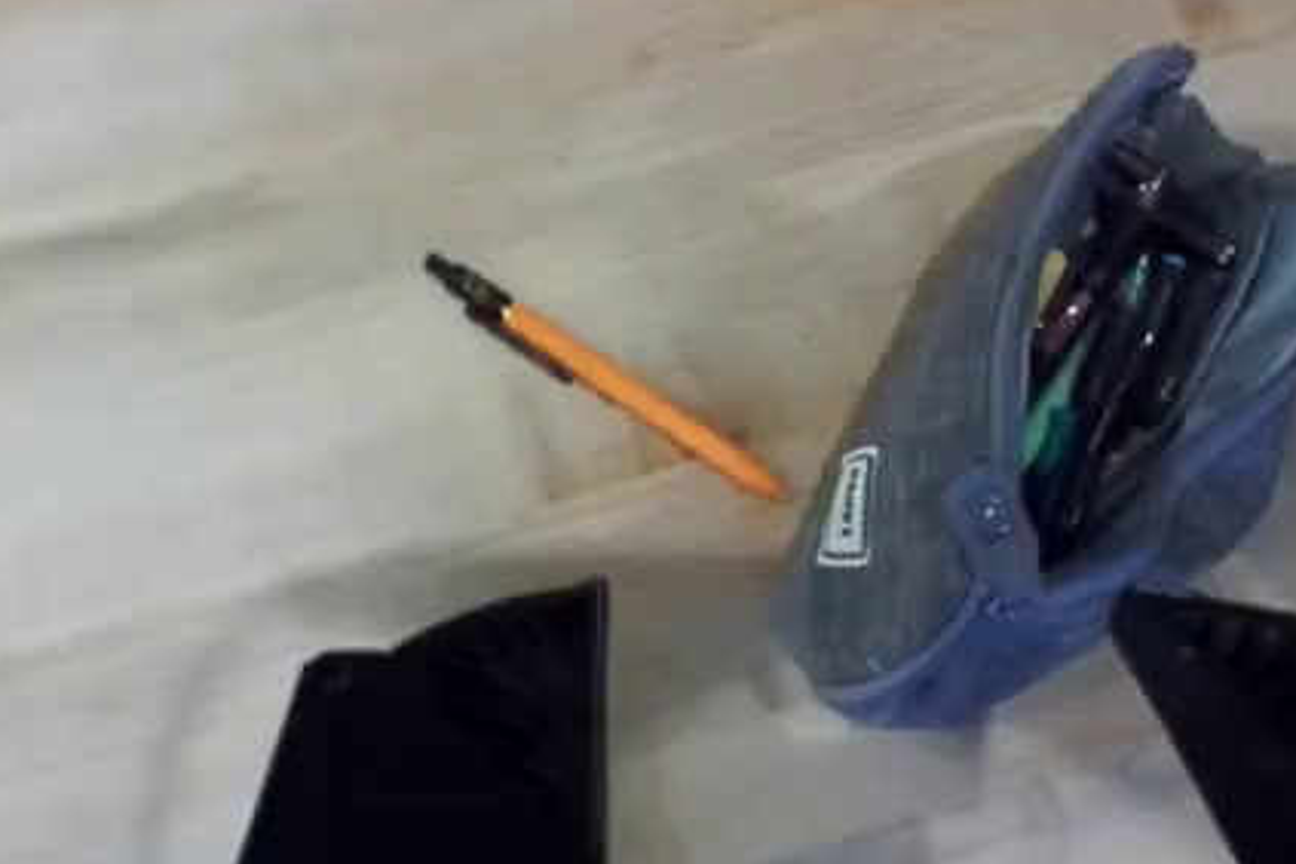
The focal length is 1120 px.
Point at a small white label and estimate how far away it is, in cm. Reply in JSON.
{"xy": [850, 507], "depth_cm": 34.5}
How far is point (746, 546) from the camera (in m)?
0.384
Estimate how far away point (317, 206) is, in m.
0.387
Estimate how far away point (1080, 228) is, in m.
0.371
